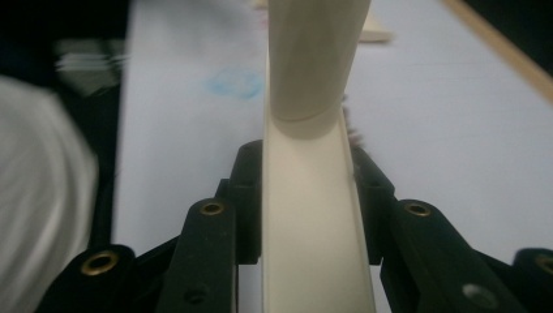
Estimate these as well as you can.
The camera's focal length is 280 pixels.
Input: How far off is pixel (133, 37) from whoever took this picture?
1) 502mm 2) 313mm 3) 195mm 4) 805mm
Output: 2) 313mm
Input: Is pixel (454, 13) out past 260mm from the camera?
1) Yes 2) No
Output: 1) Yes
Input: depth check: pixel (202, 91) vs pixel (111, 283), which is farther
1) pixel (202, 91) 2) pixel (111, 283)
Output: 1) pixel (202, 91)
